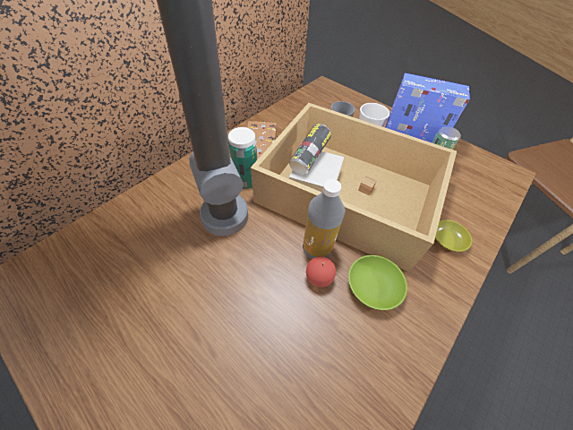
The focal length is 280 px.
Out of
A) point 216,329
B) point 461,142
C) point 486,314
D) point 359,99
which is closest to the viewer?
point 216,329

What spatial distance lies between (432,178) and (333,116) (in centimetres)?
31.6

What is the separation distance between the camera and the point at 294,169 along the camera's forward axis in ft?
2.277

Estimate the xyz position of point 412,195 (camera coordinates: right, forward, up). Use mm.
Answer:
(335, 756, 51)

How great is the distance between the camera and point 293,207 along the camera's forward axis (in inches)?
26.00

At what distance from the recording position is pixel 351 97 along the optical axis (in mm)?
1041

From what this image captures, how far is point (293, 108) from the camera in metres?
0.983

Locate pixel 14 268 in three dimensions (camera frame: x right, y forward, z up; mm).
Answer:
(-569, 595, -112)

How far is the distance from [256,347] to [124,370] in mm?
228

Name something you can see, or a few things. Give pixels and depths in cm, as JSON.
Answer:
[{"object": "jar", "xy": [243, 153], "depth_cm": 65.0}, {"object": "bowl", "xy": [378, 282], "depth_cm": 60.2}, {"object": "bottle", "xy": [323, 221], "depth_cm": 51.8}]

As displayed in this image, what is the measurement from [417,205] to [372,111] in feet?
1.018

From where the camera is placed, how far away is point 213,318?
54.9 centimetres

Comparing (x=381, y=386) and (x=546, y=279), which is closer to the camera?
(x=381, y=386)

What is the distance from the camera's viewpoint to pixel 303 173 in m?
0.685

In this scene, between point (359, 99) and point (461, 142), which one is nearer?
point (461, 142)

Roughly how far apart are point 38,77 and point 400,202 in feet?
2.753

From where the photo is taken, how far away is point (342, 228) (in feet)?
2.063

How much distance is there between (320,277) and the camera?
1.825 ft
